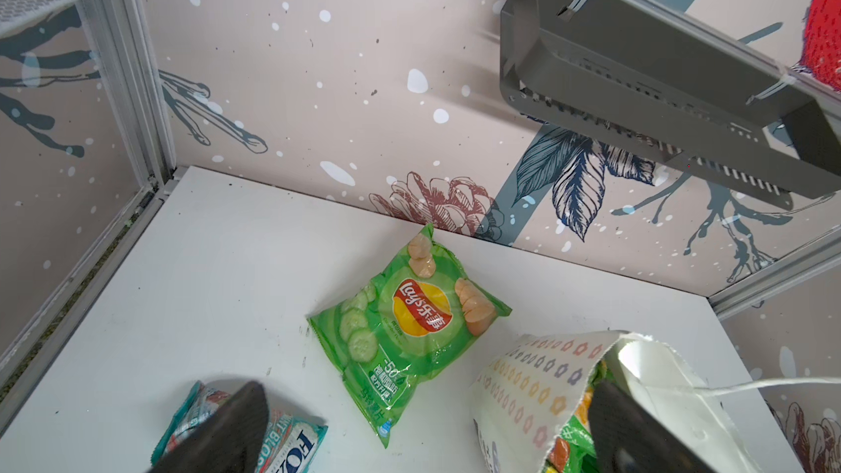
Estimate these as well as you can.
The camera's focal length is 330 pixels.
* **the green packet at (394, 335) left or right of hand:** Left
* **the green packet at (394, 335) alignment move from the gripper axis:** 37 mm left, 231 mm down
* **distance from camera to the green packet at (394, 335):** 413 mm
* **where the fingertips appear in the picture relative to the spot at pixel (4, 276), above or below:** Below
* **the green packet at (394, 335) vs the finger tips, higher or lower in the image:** Higher
